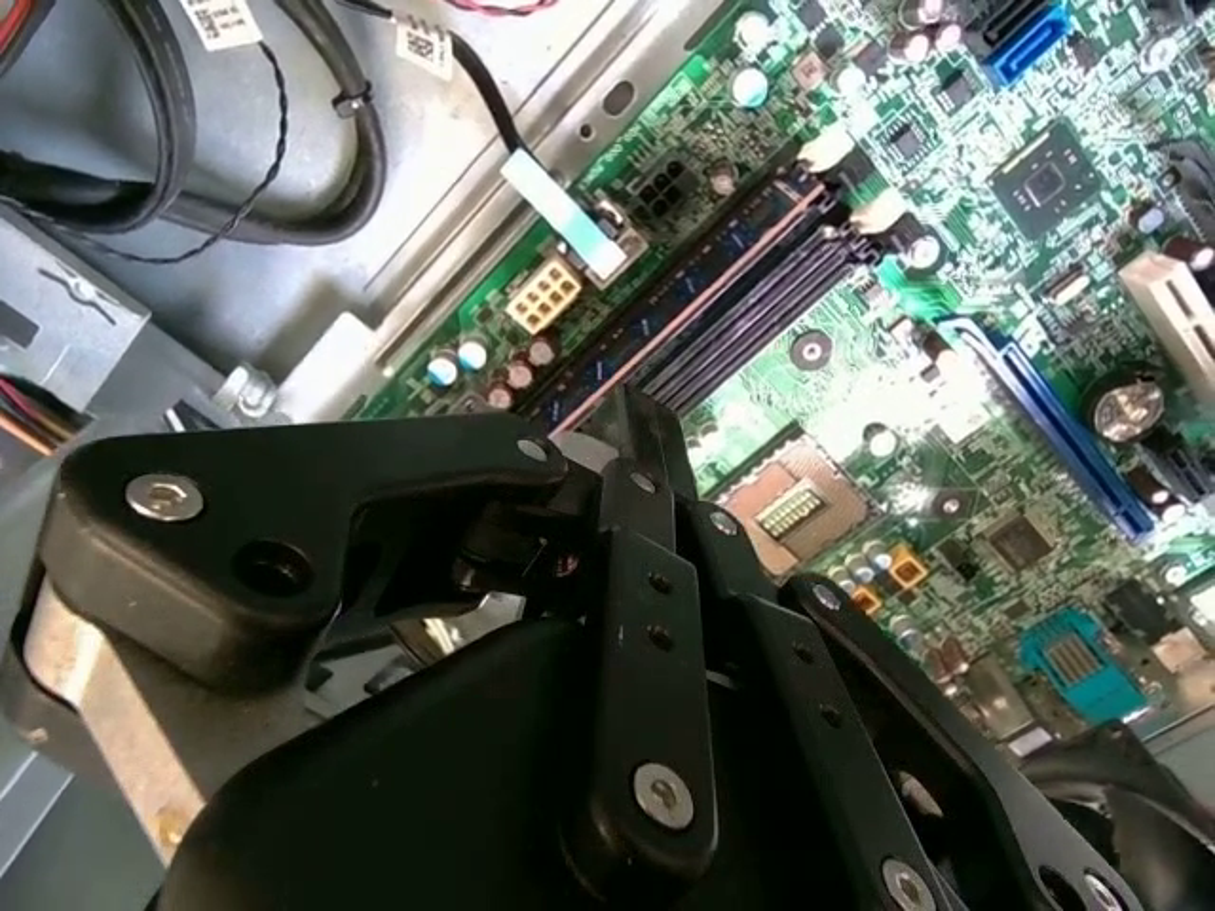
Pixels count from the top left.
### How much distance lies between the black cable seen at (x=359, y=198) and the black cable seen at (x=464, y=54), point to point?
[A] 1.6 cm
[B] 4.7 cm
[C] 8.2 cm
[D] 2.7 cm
B

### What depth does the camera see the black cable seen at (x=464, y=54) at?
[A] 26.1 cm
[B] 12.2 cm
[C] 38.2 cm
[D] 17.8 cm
D

